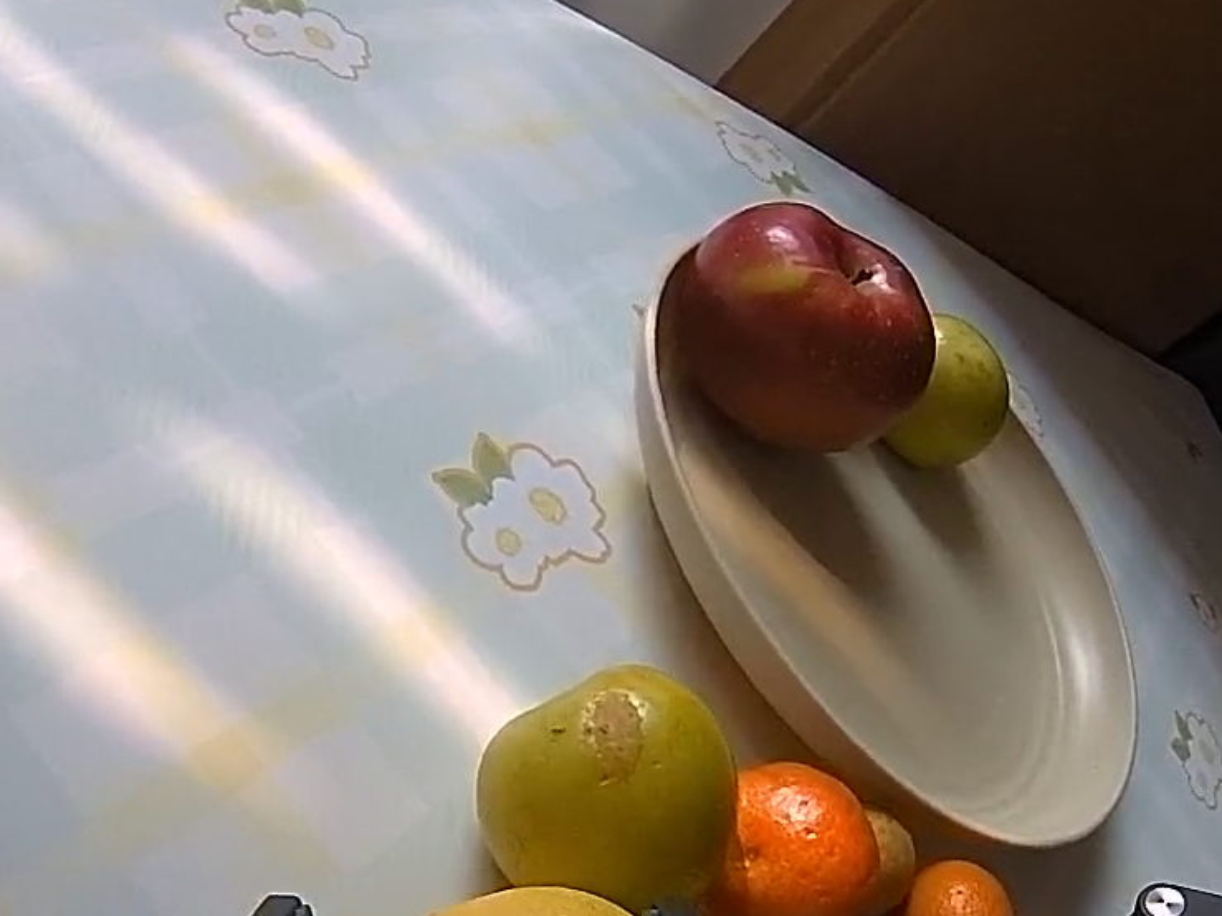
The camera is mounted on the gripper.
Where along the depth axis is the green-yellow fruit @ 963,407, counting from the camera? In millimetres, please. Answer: 352
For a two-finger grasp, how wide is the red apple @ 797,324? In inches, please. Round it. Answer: 3
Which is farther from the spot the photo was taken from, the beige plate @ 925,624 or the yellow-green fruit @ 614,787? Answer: beige plate
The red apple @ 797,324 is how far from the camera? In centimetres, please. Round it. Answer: 29
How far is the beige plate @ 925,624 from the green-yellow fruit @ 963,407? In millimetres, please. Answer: 70
